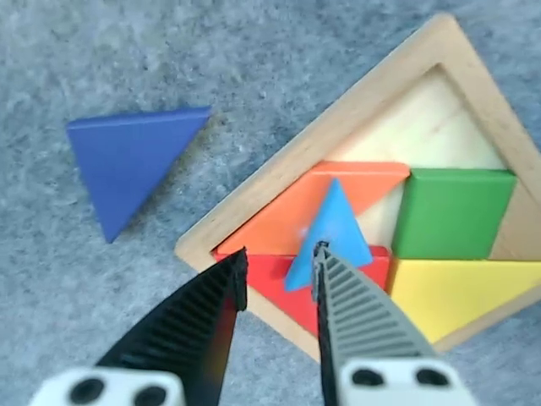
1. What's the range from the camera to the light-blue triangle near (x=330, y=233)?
Estimated at 13.6 cm.
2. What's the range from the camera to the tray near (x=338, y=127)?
Estimated at 12.3 cm.
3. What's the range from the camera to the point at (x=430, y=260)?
Estimated at 14.7 cm.
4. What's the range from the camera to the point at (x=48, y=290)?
Estimated at 16.7 cm.
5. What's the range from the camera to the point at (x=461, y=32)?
Estimated at 11.0 cm.
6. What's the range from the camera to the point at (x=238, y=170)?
Estimated at 14.0 cm.
